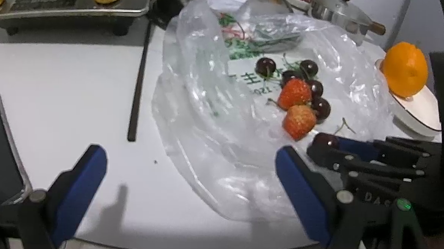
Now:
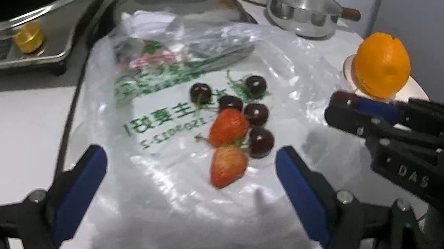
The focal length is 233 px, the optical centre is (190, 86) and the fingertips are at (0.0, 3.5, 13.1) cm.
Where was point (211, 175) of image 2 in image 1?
[286, 130]
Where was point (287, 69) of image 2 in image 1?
[333, 58]
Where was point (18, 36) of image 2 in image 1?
out of view
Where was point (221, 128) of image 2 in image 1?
[291, 93]
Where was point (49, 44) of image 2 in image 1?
out of view
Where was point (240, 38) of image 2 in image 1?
[299, 26]
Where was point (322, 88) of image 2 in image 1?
[362, 76]
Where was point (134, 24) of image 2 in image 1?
out of view
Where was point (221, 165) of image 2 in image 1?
[297, 119]
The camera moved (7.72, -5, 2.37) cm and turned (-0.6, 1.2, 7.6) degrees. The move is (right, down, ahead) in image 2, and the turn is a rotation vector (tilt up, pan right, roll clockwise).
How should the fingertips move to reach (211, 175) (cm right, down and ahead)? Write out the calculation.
Same point in image 1: (286, 130)
Lens distortion: too large to triangulate
Depth ≈ 19.2 cm
Right of the camera ≈ 1.9 cm
Down from the camera ≈ 7.8 cm
From the fingertips = (right, down, depth) - fingertips = (1.9, 7.8, 19.2) - (0.0, 3.5, 13.1) = (1.9, 4.3, 6.1) cm
Between the fingers? no
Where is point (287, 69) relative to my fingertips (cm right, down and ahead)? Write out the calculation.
Same point in image 1: (333, 58)
Lens distortion: too large to triangulate
Depth ≈ 27.6 cm
Right of the camera ≈ 12.3 cm
Down from the camera ≈ -2.2 cm
From the fingertips = (right, down, depth) - fingertips = (12.3, -2.2, 27.6) - (0.0, 3.5, 13.1) = (12.3, -5.7, 14.5) cm
Between the fingers? no
